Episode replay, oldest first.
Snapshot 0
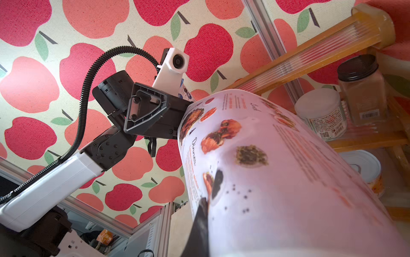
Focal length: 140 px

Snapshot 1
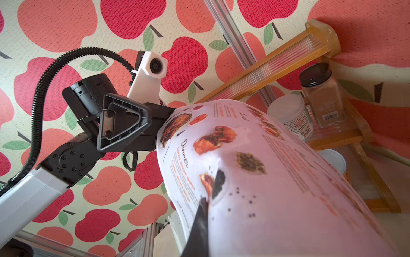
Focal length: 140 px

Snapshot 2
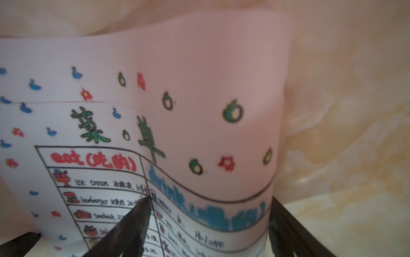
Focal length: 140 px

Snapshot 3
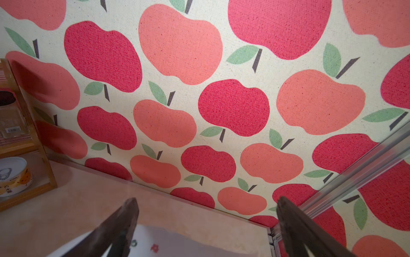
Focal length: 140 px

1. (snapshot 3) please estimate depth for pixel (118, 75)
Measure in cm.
37.5
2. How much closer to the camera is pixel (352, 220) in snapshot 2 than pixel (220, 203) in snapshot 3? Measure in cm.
47.9
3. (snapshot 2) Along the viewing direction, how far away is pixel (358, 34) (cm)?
6.1
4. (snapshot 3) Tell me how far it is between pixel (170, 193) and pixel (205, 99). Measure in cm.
40.7
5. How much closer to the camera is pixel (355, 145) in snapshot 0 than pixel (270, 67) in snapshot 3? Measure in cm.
8.9
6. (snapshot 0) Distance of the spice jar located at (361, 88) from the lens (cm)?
22.0
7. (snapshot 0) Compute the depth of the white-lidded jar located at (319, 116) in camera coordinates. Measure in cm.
24.9
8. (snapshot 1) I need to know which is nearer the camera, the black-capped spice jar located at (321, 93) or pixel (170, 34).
black-capped spice jar located at (321, 93)
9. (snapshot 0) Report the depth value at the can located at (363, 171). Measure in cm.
27.3
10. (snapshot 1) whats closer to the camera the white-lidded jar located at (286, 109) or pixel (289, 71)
pixel (289, 71)
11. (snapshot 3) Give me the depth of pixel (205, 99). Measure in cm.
38.4
